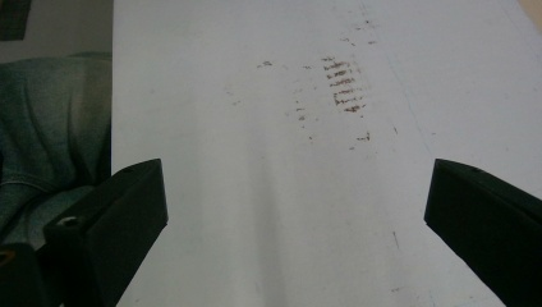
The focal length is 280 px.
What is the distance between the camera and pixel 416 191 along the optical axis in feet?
0.842

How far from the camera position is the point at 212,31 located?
0.315 metres

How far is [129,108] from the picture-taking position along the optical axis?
276mm

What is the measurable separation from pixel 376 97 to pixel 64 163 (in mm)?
423

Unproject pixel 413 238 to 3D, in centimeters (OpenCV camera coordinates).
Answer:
(12.4, 7.4, 24.1)

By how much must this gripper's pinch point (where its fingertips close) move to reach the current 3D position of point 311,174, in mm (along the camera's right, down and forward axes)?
(29, 13, 146)

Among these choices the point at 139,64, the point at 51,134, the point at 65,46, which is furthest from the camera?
the point at 65,46

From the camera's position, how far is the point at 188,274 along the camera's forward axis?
0.735 ft

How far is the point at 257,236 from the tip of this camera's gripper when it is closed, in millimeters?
141

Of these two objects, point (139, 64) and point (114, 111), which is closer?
point (114, 111)

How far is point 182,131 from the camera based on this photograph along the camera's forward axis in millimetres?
270

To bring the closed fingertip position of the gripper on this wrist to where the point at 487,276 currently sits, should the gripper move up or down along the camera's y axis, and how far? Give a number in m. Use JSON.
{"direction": "down", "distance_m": 0.027}

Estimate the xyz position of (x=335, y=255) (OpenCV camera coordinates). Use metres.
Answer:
(0.055, 0.086, 0.233)

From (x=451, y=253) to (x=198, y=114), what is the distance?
0.263 metres

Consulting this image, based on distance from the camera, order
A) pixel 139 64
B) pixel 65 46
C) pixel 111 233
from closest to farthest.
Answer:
1. pixel 111 233
2. pixel 139 64
3. pixel 65 46

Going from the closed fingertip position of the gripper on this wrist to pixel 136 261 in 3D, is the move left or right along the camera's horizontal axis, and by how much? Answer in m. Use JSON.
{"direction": "left", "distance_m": 0.046}

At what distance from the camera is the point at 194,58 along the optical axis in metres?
0.301

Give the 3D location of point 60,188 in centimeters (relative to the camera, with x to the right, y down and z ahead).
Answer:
(-28.7, 4.8, 37.7)

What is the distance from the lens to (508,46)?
0.325 metres

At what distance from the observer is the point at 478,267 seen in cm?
7.7

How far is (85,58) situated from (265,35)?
0.959 ft

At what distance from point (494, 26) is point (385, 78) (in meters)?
0.169

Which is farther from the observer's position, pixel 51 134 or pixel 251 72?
pixel 51 134

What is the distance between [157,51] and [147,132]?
0.097 m

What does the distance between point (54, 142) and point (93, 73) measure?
112 mm

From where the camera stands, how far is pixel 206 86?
289 mm

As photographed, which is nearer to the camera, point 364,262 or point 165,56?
point 364,262
